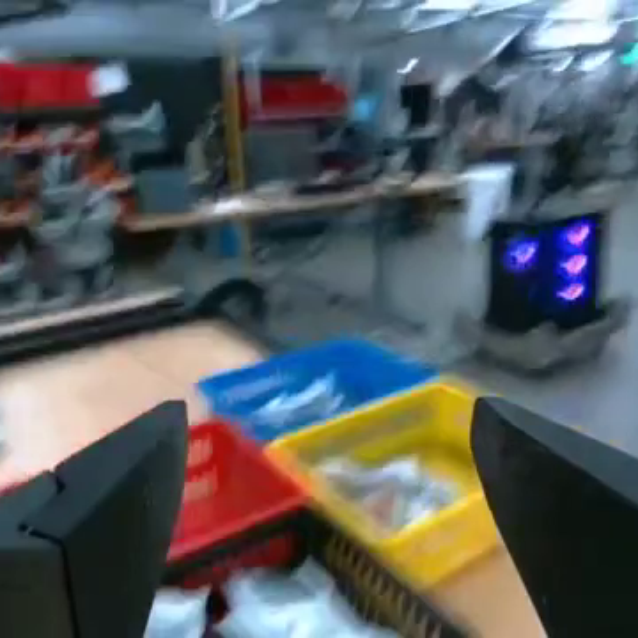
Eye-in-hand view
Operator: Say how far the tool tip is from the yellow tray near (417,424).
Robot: ~32.2 centimeters.
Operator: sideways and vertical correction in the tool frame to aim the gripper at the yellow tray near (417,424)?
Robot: 9.4 centimeters to the right, 15.7 centimeters down.
